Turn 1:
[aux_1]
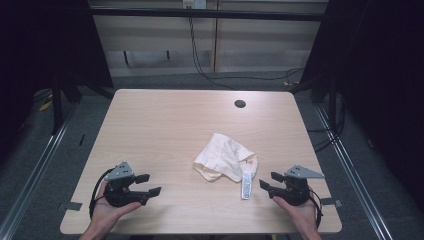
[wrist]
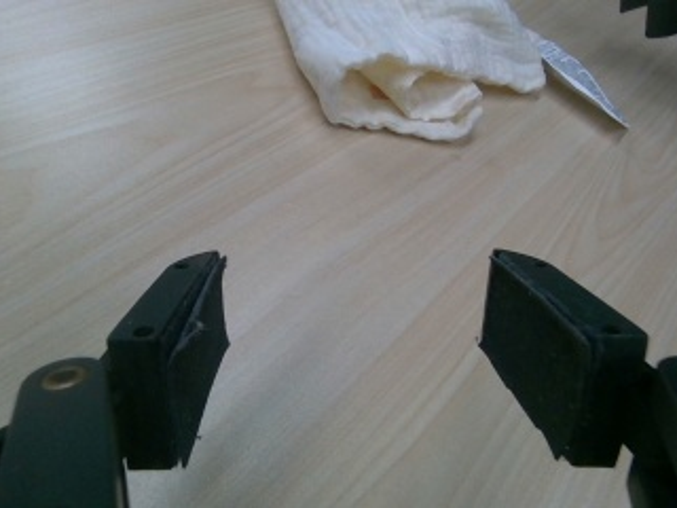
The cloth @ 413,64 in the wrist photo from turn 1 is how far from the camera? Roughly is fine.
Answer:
0.24 m
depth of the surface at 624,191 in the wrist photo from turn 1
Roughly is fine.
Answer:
0.27 m
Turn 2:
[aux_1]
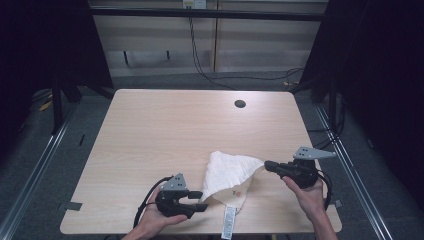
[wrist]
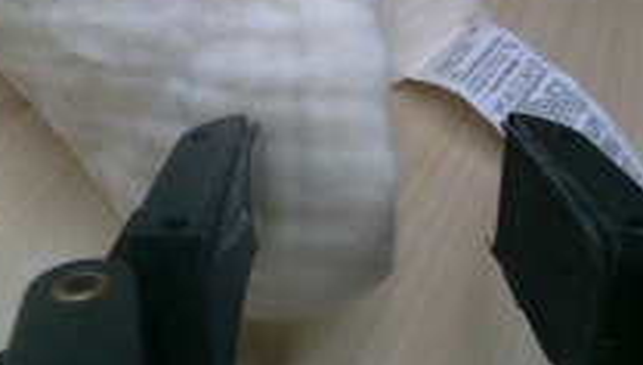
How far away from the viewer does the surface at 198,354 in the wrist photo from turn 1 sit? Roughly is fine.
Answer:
0.08 m
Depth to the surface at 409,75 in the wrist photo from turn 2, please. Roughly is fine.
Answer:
0.18 m
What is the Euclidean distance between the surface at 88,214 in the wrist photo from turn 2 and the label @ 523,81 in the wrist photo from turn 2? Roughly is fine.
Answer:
0.12 m
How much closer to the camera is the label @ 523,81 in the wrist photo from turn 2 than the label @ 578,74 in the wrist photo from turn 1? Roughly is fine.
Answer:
0.13 m
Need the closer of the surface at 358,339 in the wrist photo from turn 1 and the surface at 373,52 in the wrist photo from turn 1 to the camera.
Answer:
the surface at 358,339 in the wrist photo from turn 1
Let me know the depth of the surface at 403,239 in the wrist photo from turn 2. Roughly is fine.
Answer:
0.16 m
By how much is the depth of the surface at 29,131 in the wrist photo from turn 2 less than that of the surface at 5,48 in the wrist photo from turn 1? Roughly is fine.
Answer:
0.07 m
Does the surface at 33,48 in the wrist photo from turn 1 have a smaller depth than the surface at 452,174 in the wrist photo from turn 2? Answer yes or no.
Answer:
no
